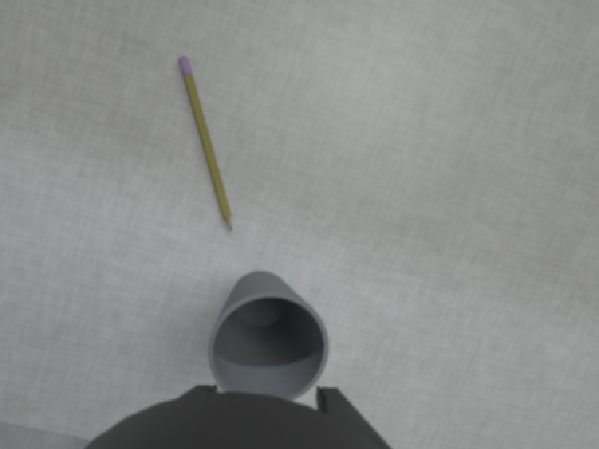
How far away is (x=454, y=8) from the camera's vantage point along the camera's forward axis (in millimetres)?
307

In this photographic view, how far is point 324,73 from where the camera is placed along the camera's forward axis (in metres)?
0.30

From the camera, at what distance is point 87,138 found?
27.3 cm

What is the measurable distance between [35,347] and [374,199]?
0.29m

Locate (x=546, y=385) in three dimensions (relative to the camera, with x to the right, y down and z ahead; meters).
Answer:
(0.231, 0.152, 0.363)

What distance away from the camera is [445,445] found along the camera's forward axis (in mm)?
353

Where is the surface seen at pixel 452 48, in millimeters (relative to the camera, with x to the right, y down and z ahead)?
(121, -140, 310)

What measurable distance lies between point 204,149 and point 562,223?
315 mm

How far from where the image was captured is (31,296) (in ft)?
0.92

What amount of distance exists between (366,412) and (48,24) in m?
0.40

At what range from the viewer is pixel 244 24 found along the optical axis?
282mm

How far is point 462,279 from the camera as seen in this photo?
33.6 centimetres

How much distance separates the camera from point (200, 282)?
0.981 feet

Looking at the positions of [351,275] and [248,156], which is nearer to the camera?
[248,156]

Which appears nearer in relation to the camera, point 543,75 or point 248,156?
point 248,156

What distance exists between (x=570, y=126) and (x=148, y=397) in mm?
423
